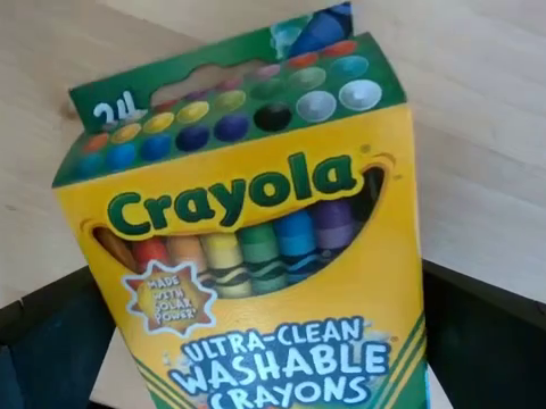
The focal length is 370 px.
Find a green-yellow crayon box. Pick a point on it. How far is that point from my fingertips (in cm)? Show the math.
Where the fingertips would meet: at (253, 272), depth ≈ 11.0 cm
Green-yellow crayon box: at (234, 186), depth ≈ 7.3 cm
Ahead = object depth − fingertip depth = 7.3 − 11.0 = -3.7 cm
Right of the fingertips ≈ -0.7 cm
Down from the fingertips ≈ -2.3 cm
Straight-line distance = √(ahead² + right² + down²) = √((-3.7)² + (-0.7)² + (-2.3)²) = 4.4 cm
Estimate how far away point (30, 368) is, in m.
0.064
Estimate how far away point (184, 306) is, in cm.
8.6
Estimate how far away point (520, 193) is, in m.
0.097
